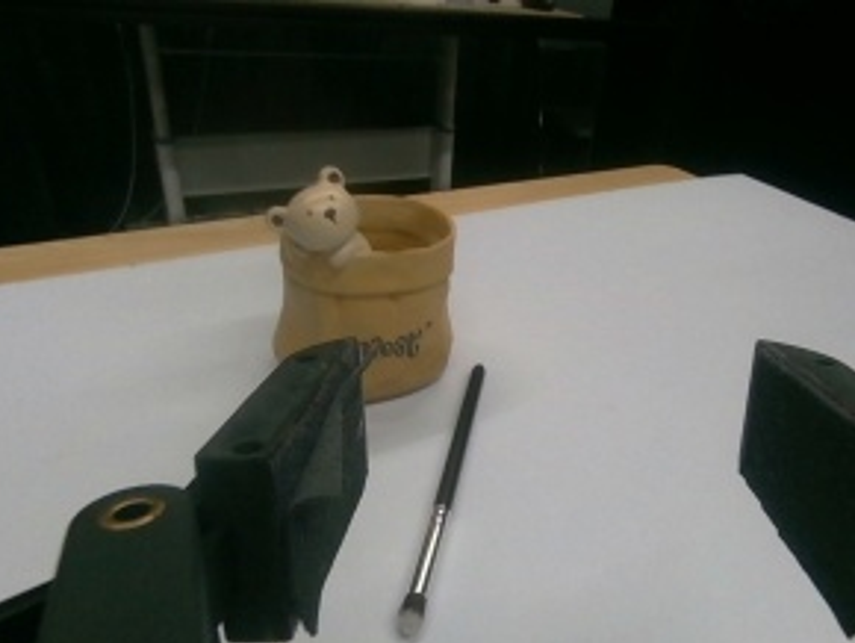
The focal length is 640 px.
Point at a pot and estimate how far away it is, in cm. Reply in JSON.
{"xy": [370, 293], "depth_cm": 27.0}
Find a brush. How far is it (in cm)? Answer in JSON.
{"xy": [446, 494], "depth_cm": 25.5}
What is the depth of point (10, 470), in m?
0.242
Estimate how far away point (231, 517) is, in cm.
6.8
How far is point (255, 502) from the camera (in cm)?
6.8
